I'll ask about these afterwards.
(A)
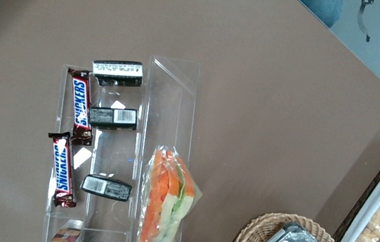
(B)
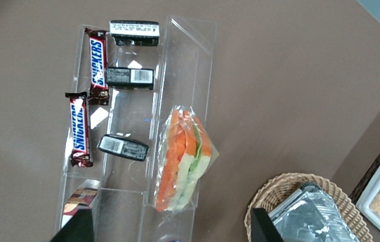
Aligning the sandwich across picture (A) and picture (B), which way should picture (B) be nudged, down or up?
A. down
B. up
A
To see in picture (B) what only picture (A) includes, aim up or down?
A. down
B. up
B
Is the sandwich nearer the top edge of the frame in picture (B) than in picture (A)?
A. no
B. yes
B
